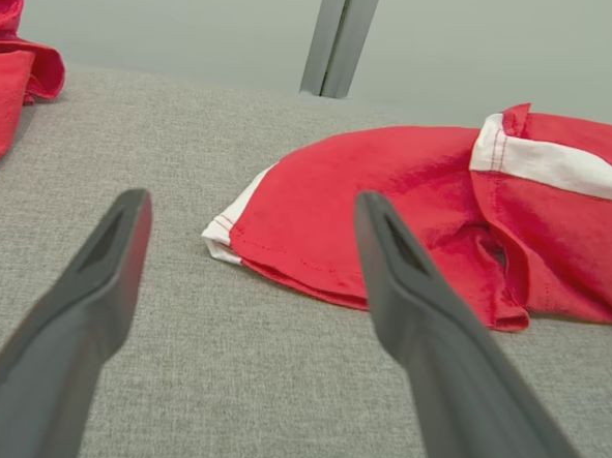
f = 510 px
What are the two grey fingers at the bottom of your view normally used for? gripping objects
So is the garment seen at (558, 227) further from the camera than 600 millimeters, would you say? nope
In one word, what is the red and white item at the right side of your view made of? fabric
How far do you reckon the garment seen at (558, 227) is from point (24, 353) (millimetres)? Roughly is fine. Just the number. 275
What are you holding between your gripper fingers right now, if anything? nothing
